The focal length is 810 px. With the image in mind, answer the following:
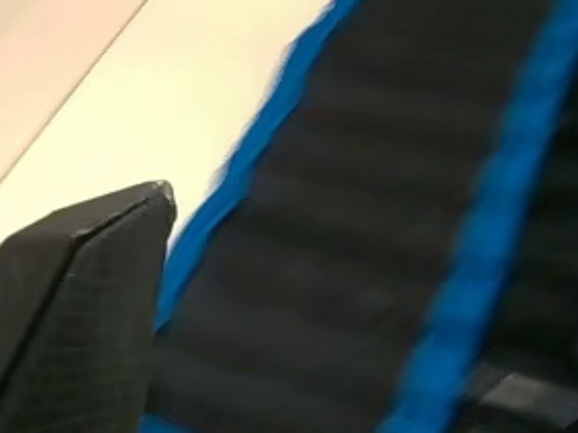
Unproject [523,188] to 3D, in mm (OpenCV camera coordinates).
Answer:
(59, -7, 200)

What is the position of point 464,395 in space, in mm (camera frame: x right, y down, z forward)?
(38, 39, 179)

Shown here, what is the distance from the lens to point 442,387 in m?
0.181

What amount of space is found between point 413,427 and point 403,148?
7.5 cm

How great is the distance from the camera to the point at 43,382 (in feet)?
0.221

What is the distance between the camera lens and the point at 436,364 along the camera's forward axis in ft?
0.606

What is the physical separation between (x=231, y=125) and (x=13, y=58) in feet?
0.375

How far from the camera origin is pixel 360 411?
0.185 meters

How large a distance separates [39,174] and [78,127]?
0.065ft

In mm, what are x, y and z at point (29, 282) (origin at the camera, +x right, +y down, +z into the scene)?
(-22, 5, 71)

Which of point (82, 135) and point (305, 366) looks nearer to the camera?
point (305, 366)

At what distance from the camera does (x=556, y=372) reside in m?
0.173

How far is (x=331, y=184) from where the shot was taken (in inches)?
8.65

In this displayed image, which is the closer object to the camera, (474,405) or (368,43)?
(474,405)

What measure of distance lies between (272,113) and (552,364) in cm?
10.9

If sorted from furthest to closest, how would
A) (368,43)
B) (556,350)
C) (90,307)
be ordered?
(368,43) → (556,350) → (90,307)

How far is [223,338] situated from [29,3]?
188 mm

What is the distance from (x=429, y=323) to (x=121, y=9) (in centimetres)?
18.0

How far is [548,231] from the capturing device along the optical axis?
0.192 m

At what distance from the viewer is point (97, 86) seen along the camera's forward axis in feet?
0.921

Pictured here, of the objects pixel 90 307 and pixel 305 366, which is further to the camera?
pixel 305 366

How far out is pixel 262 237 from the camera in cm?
21.9

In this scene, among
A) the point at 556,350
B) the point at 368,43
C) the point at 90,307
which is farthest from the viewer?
the point at 368,43
